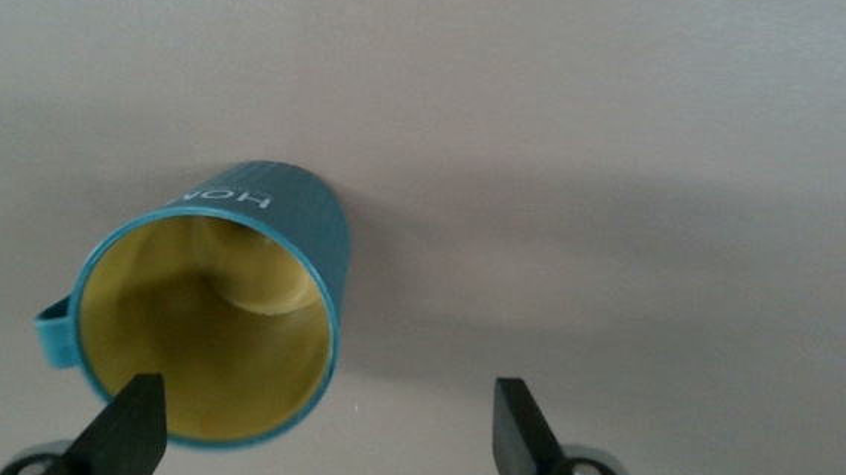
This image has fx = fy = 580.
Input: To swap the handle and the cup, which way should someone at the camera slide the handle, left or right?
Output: right
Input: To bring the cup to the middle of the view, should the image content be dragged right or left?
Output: right
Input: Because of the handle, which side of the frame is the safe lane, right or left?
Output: right
